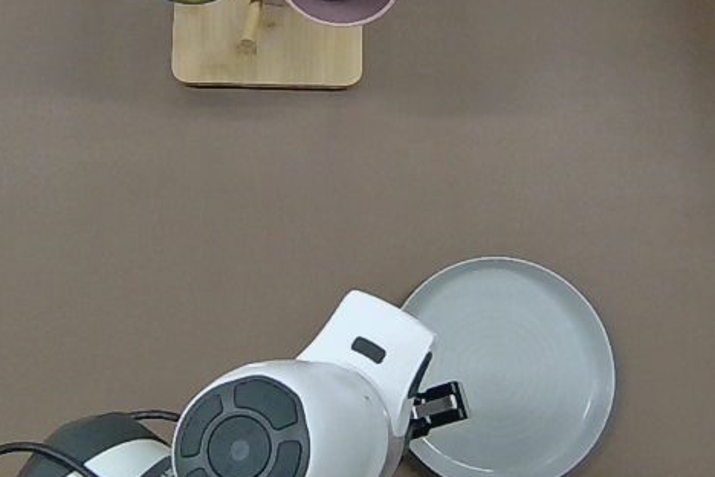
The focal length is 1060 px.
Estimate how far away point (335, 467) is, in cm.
53.1
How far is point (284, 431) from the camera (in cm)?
50.9
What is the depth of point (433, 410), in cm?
73.4
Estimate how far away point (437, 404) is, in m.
0.734
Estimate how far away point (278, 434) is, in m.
0.508
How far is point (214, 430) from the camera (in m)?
0.515
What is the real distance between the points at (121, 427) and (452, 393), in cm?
24.4
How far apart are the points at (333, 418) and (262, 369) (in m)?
0.044
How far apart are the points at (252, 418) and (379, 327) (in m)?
0.159
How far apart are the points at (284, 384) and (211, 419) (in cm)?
4.0
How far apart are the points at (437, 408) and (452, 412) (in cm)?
1.1
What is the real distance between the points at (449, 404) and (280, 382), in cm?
24.0
